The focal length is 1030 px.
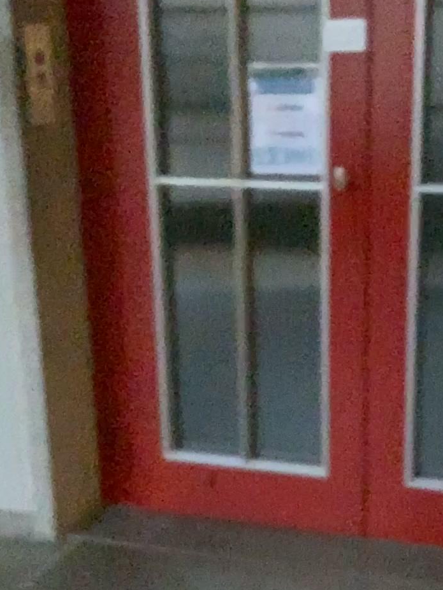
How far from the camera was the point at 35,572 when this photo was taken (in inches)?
117

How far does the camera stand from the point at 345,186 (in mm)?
2870

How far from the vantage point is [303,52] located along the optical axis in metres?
2.86

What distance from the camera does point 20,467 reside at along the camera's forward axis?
3181 mm

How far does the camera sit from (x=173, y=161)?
10.2 feet

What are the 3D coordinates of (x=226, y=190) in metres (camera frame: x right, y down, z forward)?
(0.02, -0.30, 3.03)

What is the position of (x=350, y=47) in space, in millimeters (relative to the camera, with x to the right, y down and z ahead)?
(347, -662, 2785)

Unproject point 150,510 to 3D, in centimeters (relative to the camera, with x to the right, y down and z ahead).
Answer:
(-23, 69, 330)

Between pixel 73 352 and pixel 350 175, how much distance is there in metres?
1.02

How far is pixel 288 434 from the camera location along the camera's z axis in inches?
133

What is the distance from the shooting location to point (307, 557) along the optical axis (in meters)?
2.99

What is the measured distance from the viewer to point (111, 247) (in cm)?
319

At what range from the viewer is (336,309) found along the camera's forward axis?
9.65ft
